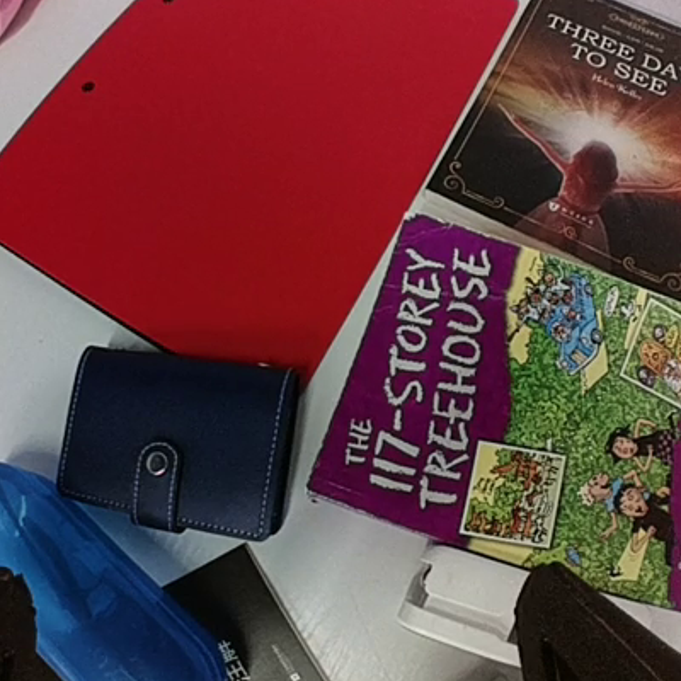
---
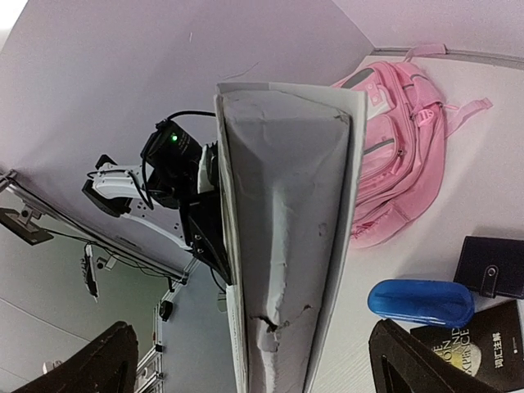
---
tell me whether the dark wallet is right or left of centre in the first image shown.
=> Left.
